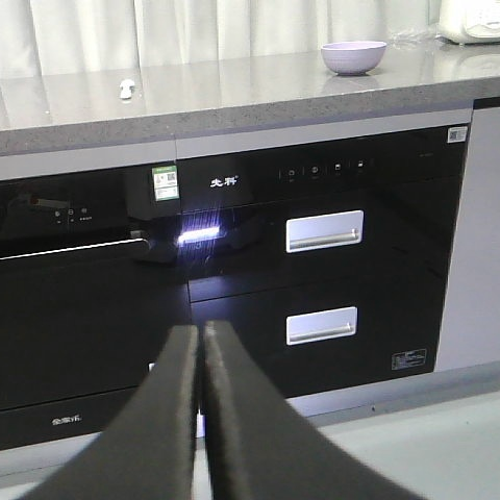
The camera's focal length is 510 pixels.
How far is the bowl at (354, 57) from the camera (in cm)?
99.4
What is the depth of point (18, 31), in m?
1.370
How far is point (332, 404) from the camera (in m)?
1.264
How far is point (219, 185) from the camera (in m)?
0.971
